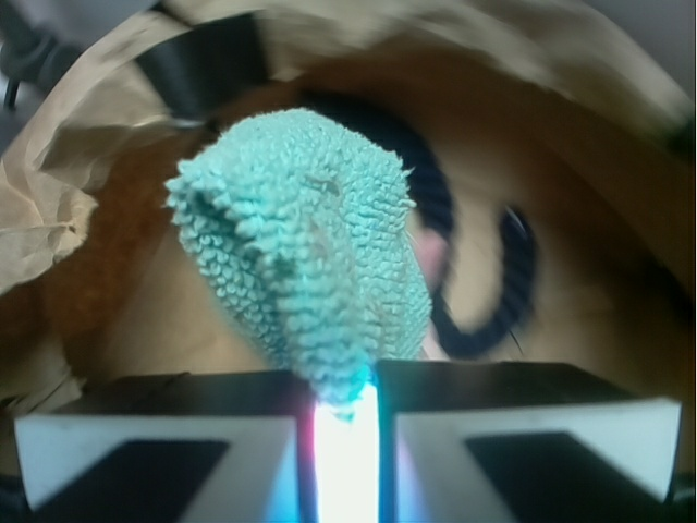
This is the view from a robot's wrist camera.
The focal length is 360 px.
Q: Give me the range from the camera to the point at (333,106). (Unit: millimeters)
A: It's roughly 169 mm from the lens.
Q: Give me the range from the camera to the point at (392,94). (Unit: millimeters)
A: It's roughly 164 mm from the lens.
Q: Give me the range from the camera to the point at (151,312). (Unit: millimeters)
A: It's roughly 181 mm from the lens.
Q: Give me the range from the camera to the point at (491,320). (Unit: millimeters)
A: It's roughly 178 mm from the lens.
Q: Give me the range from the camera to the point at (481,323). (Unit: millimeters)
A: It's roughly 178 mm from the lens.
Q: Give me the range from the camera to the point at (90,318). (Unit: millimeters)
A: It's roughly 169 mm from the lens.
